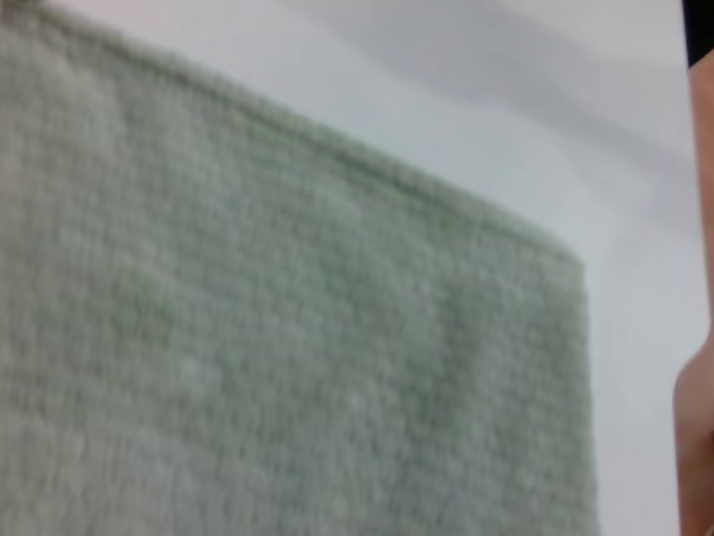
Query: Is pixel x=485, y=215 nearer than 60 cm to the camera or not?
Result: yes
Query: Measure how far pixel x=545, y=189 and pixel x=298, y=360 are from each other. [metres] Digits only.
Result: 0.181
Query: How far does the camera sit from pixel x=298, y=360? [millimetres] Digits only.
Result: 308
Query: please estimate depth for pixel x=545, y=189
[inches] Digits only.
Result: 17.4
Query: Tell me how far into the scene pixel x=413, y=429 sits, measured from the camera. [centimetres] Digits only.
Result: 31.4
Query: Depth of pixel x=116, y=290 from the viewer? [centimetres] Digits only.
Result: 29.1
